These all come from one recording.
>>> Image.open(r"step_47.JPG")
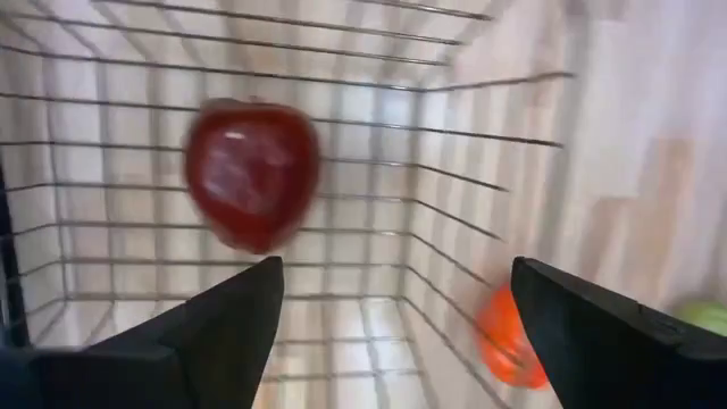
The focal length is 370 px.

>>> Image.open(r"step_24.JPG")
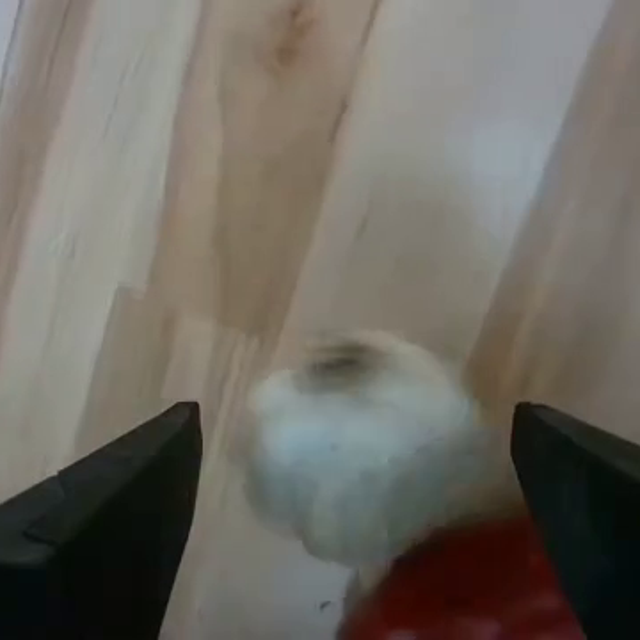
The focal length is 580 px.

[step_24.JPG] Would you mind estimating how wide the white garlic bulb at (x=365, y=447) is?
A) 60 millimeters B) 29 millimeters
A
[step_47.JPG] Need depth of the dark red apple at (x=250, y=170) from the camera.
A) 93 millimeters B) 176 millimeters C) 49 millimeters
B
